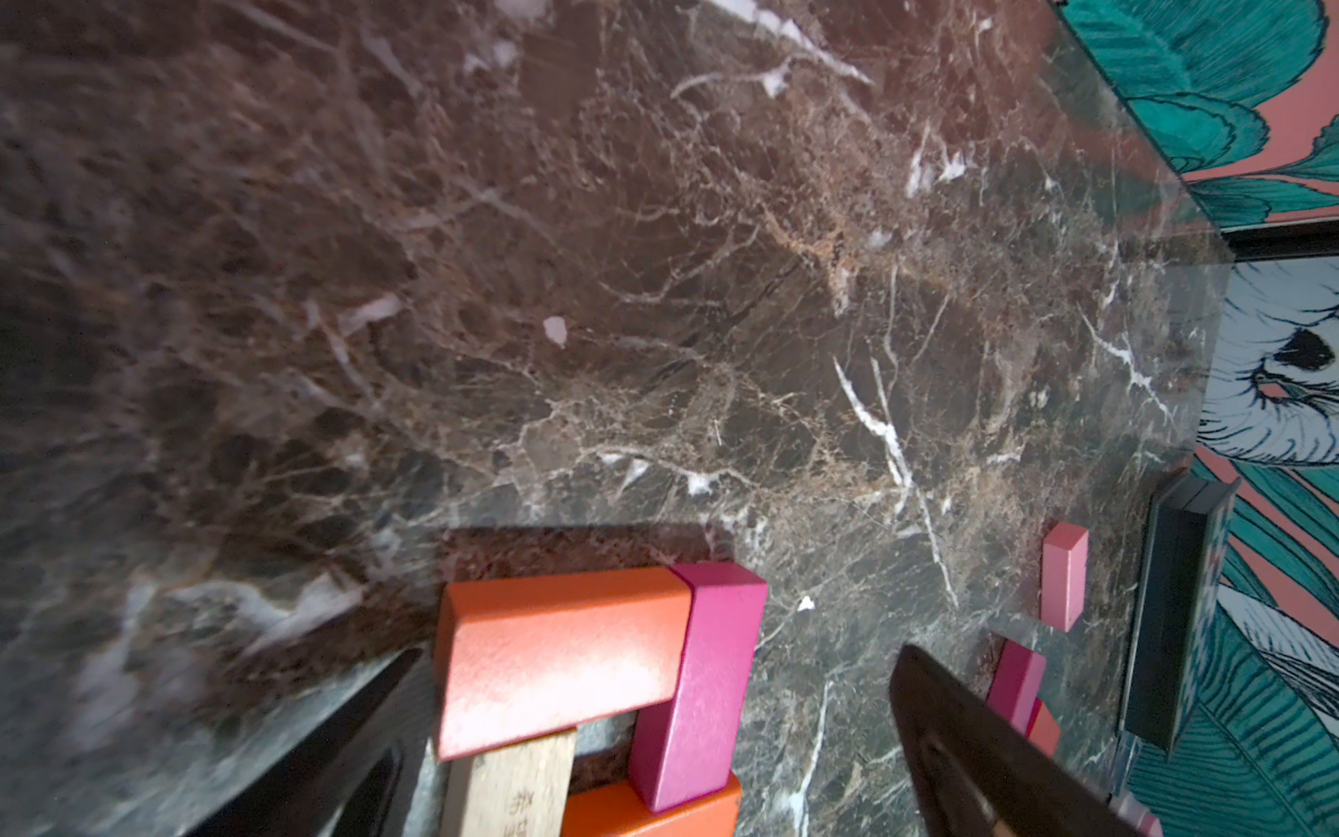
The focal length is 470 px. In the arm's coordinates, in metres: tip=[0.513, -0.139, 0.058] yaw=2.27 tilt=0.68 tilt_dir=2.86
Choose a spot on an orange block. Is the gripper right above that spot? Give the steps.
Orange block: pixel (560, 652)
Going straight down, the gripper lands at: (609, 622)
Error right in the picture ≈ -0.013 m
Error up in the picture ≈ -0.003 m
Picture right, in the arm's axes = (cos(yaw), sin(yaw)) = (cos(2.27), sin(2.27)) = (-0.644, 0.765)
Picture up, in the arm's axes = (-sin(yaw), cos(yaw)) = (-0.765, -0.644)
Move = error right * picture right + error up * picture up = -0.013 * (-0.644, 0.765) + (-0.003) * (-0.765, -0.644) = (0.011, -0.008) m
Goal = tip + move = (0.513, -0.139) + (0.011, -0.008) = (0.524, -0.147) m
Length of the move = sqrt(0.011^2 + (-0.008)^2) = 0.014 m
Lined up (within 0.02 m)? 0.014 < 0.02, so yes
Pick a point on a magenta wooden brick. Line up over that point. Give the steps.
Magenta wooden brick: pixel (685, 734)
Going straight down, the gripper lands at: (609, 622)
Error right in the picture ≈ 0.024 m
Error up in the picture ≈ -0.038 m
Picture right, in the arm's axes = (cos(yaw), sin(yaw)) = (cos(2.27), sin(2.27)) = (-0.644, 0.765)
Picture up, in the arm's axes = (-sin(yaw), cos(yaw)) = (-0.765, -0.644)
Move = error right * picture right + error up * picture up = 0.024 * (-0.644, 0.765) + (-0.038) * (-0.765, -0.644) = (0.014, 0.043) m
Goal = tip + move = (0.513, -0.139) + (0.014, 0.043) = (0.527, -0.096) m
Length of the move = sqrt(0.014^2 + 0.043^2) = 0.045 m
Lined up before moving (within 0.02 m)? 0.045 >= 0.02, so no
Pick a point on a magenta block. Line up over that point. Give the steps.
Magenta block: pixel (1067, 542)
Going straight down, the gripper lands at: (609, 622)
Error right in the picture ≈ 0.330 m
Error up in the picture ≈ -0.055 m (as if seen from straight overhead; perspective puts the point's pixel above the landing spot)
Picture right, in the arm's axes = (cos(yaw), sin(yaw)) = (cos(2.27), sin(2.27)) = (-0.644, 0.765)
Picture up, in the arm's axes = (-sin(yaw), cos(yaw)) = (-0.765, -0.644)
Move = error right * picture right + error up * picture up = 0.330 * (-0.644, 0.765) + (-0.055) * (-0.765, -0.644) = (-0.170, 0.288) m
Goal = tip + move = (0.513, -0.139) + (-0.170, 0.288) = (0.343, 0.149) m
Length of the move = sqrt((-0.170)^2 + 0.288^2) = 0.334 m
Lined up before moving (within 0.02 m)? 0.334 >= 0.02, so no
